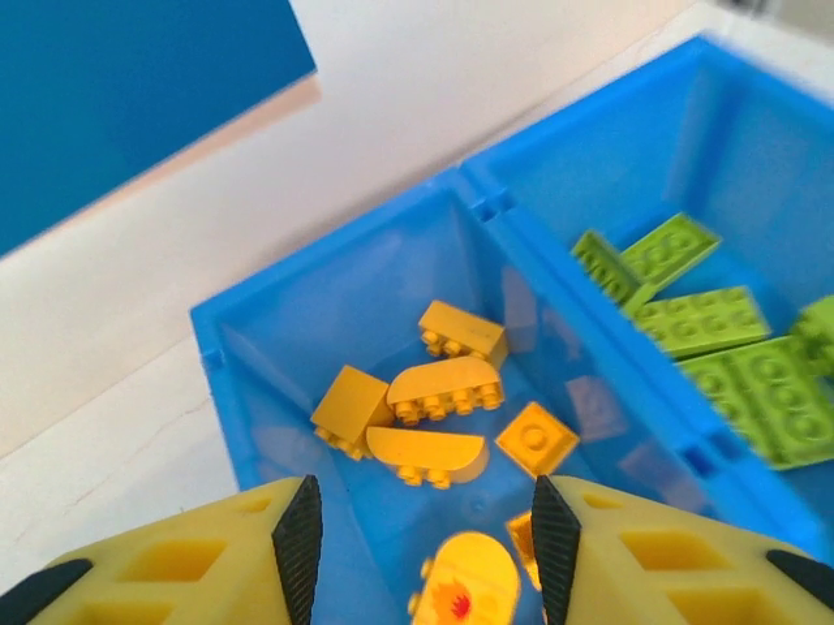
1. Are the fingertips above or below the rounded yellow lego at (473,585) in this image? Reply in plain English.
The fingertips appear above the rounded yellow lego at (473,585) in the image.
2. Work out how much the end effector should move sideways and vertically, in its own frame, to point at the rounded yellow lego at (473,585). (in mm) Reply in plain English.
The alignment correction needed for the rounded yellow lego at (473,585) in the gripper's frame is 23 millimetres to the right and 137 millimetres down.
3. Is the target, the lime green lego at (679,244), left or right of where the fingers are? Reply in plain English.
Measured against the claw, the lime green lego at (679,244) lies right.
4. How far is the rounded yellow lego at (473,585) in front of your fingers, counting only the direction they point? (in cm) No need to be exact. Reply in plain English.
The approach depth from the fingertips to the rounded yellow lego at (473,585) is about 8 centimetres.
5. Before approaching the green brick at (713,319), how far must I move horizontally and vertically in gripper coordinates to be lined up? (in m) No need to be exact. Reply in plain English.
The alignment correction needed for the green brick at (713,319) in the gripper's frame is 0.16 metres to the right and 0.05 metres down.
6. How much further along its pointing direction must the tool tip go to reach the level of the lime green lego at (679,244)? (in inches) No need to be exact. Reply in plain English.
Only counting the approach direction, the lime green lego at (679,244) is forward of the fingertip plane by 10 inches.
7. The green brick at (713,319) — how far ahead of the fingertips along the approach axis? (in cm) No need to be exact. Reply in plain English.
To be level with the green brick at (713,319), the gripper must still advance 18 centimetres.
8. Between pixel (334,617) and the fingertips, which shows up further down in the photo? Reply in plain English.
In the photo, pixel (334,617) appears further down.
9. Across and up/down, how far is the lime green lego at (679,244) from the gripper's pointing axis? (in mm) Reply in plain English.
The sideways and vertical offset from the gripper's axis to the lime green lego at (679,244) is 163 millimetres to the right and 29 millimetres down.
